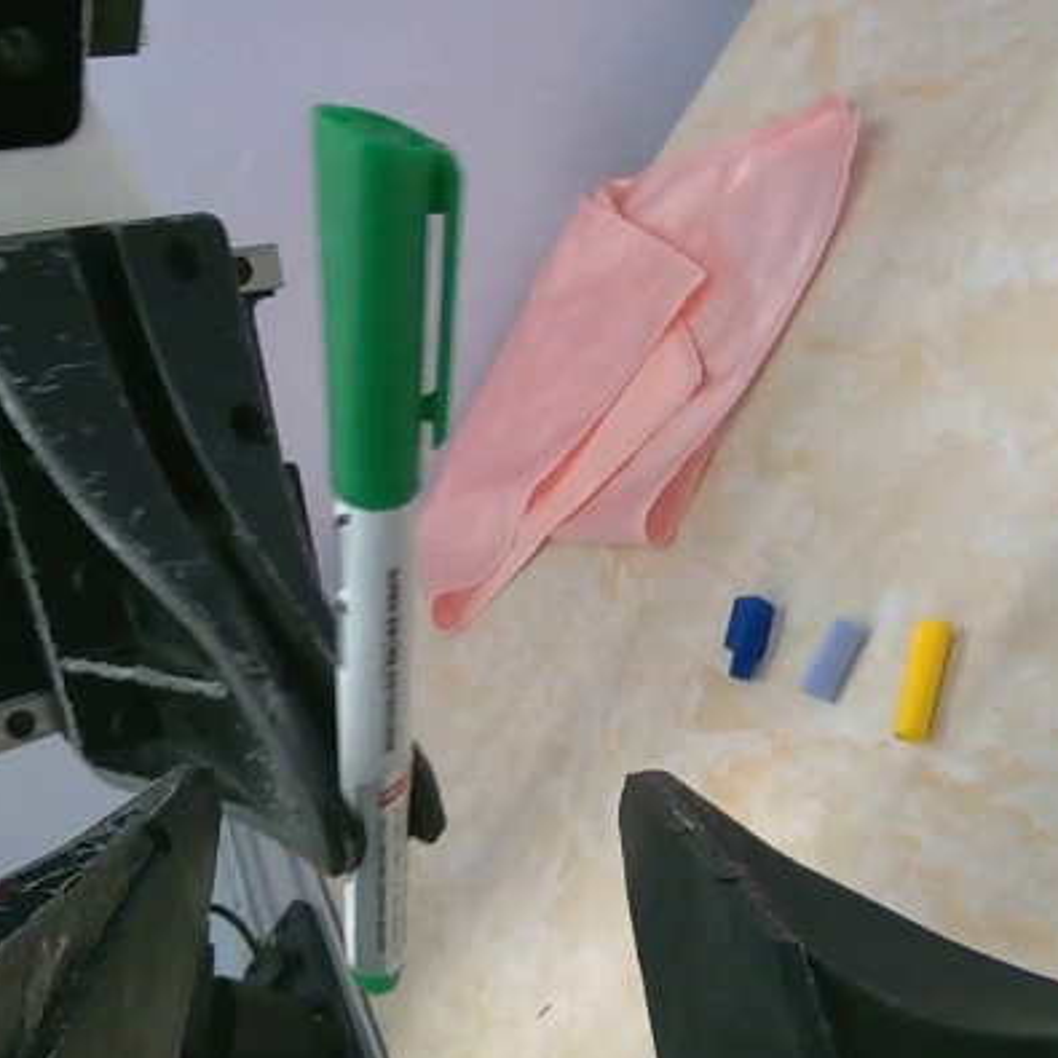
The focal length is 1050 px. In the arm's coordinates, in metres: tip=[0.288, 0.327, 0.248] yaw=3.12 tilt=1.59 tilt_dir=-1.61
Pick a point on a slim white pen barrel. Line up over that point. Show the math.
Slim white pen barrel: at (376, 603)
Where the gripper would land: (423, 793)
Offset right in the picture ≈ 0.019 m (measured parallel to the ground, though from here the point appears left of the landing spot)
Offset up in the picture ≈ 0.008 m
Picture right, in the arm's axes = (cos(yaw), sin(yaw)) = (cos(3.12), sin(3.12)) = (-1.000, 0.022)
Picture up, in the arm's axes = (-sin(yaw), cos(yaw)) = (-0.022, -1.000)
Move = offset right × picture right + offset up × picture up = 0.019 × (-1.000, 0.022) + 0.008 × (-0.022, -1.000) = (-0.019, -0.008) m
Goal = tip + move = (0.288, 0.327) + (-0.019, -0.008) = (0.269, 0.319) m
Length of the move = √((-0.019)² + (-0.008)²) = 0.021 m
Already lined up (within 0.02 m)? 0.021 ≥ 0.02, so no
